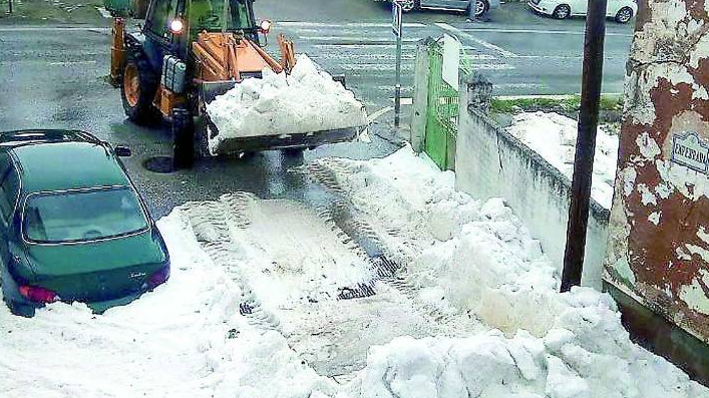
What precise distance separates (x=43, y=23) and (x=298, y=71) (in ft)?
47.4

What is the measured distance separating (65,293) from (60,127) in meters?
7.23

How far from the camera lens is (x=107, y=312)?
8.01m

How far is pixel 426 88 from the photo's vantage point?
13.0 m

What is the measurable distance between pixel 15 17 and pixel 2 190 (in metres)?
17.1

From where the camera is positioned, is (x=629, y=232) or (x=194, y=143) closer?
(x=629, y=232)

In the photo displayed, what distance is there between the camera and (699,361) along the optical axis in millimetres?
6540

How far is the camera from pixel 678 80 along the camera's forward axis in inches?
254

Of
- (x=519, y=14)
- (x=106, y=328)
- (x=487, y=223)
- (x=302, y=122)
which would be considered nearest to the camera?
(x=106, y=328)

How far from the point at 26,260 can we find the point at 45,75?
11.0 metres

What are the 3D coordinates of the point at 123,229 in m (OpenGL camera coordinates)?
(-2.29, -0.30, -8.49)

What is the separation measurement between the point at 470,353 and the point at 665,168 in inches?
84.0

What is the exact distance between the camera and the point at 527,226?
9.27m

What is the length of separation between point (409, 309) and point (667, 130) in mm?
3368

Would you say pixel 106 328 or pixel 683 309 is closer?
pixel 683 309

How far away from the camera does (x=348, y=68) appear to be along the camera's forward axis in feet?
64.8

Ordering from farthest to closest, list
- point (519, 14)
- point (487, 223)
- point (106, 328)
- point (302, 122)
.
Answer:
point (519, 14) → point (302, 122) → point (487, 223) → point (106, 328)

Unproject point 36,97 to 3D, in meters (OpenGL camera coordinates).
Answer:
(-6.01, 1.92, -16.18)

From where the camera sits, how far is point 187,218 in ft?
35.5

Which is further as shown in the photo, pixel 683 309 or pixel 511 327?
pixel 511 327

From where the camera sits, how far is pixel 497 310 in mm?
8385

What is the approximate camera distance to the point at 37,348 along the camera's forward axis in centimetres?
751

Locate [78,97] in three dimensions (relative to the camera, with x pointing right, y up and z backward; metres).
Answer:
(-5.27, 1.94, -16.36)
